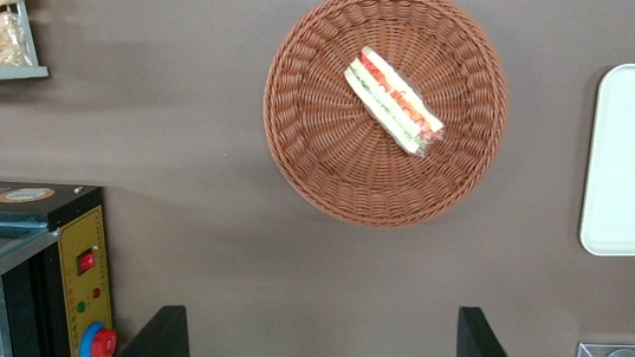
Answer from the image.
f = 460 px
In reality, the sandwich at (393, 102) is 5.3 cm wide.
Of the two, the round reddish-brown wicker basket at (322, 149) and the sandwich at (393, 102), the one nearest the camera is the sandwich.
